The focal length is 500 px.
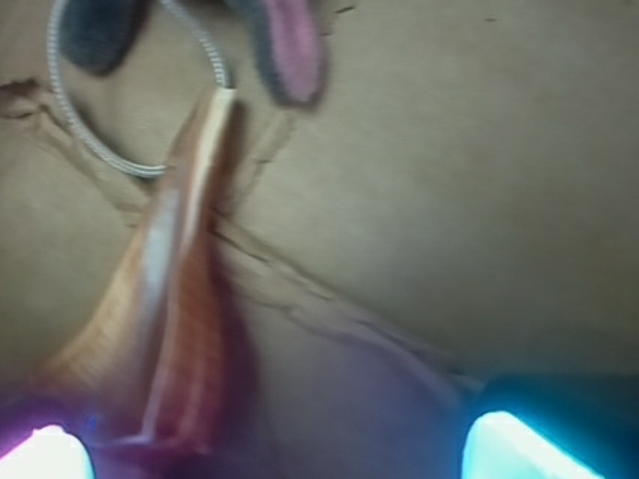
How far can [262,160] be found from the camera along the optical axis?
101 mm

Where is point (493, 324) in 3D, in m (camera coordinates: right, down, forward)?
(0.032, 0.015, 0.094)

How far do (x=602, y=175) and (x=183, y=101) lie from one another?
0.266ft

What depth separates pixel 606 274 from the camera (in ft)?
0.305

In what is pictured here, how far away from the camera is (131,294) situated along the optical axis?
0.285 feet

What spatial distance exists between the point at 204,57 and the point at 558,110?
69 mm

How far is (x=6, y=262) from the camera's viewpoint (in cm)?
10.2

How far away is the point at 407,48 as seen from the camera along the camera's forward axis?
10.0cm

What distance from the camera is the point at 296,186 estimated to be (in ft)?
0.326

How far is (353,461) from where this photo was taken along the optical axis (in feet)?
0.310

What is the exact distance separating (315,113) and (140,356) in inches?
2.26

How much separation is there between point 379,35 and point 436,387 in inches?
2.70

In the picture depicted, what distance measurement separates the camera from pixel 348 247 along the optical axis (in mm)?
98

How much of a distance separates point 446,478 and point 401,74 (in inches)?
3.02

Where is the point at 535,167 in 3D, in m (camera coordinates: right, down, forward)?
(0.040, -0.013, 0.096)

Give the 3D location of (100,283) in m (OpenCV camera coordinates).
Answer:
(-0.046, 0.009, 0.100)

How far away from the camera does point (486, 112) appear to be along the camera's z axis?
0.097 metres

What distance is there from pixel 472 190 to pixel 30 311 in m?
0.095
